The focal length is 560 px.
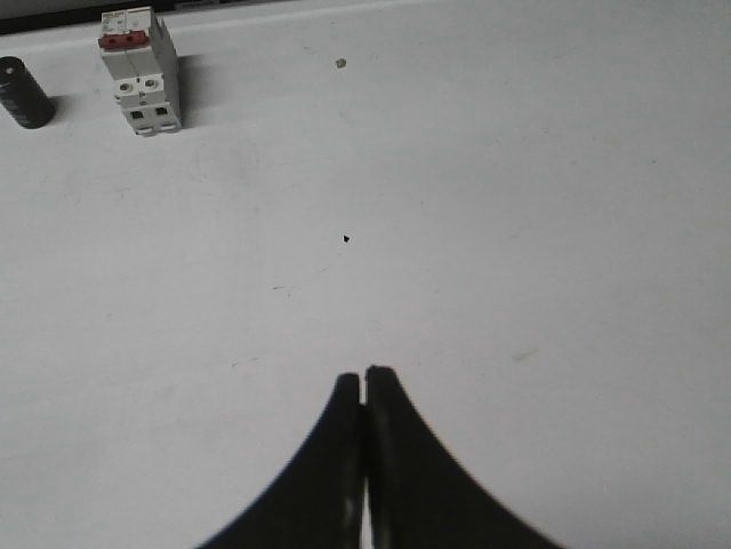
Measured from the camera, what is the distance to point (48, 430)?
13.13 inches

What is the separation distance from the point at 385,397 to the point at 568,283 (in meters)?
0.31

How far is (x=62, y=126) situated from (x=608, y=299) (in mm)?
420

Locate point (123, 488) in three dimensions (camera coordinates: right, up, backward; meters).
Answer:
(-0.133, -0.127, -0.318)

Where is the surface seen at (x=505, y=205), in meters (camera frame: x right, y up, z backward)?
(0.103, 0.040, -0.404)

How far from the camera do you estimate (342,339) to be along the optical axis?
14.07 inches

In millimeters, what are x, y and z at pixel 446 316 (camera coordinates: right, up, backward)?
(55, -35, -364)

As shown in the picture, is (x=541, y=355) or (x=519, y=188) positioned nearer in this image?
(x=541, y=355)

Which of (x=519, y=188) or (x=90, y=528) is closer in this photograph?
(x=90, y=528)

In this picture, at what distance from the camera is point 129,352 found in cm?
35.5

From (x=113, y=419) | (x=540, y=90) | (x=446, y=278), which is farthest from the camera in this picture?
(x=540, y=90)

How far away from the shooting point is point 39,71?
1.537 ft

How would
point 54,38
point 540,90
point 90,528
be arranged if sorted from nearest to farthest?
1. point 90,528
2. point 540,90
3. point 54,38

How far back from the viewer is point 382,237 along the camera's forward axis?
392 millimetres

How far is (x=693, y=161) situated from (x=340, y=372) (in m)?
0.30

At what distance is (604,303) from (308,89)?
276mm

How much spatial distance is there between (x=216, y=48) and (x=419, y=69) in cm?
17.3

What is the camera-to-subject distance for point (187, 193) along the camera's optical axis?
0.41m

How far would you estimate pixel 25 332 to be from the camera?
0.36 meters

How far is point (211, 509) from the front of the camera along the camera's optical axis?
31.2 centimetres

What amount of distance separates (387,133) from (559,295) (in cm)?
17.6

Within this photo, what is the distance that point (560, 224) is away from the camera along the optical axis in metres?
0.40

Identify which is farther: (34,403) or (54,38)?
(54,38)
